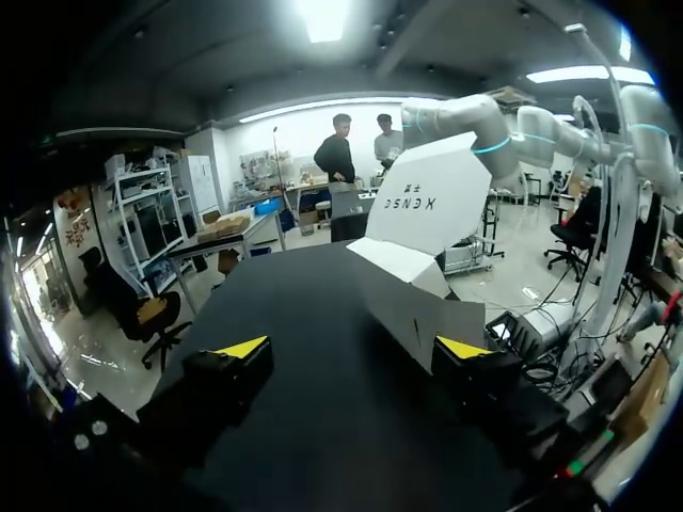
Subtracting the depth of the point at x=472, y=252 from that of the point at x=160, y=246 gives 41.3 centimeters.
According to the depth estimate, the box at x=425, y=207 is 25.6 centimeters from the camera.
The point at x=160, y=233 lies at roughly 222.1 centimeters from the camera.
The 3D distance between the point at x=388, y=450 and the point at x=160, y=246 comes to 332.7 centimeters.
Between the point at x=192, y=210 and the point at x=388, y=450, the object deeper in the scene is the point at x=192, y=210.
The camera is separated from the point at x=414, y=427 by 24.0 centimeters.
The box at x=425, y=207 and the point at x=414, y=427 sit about 29.3 centimeters from each other.
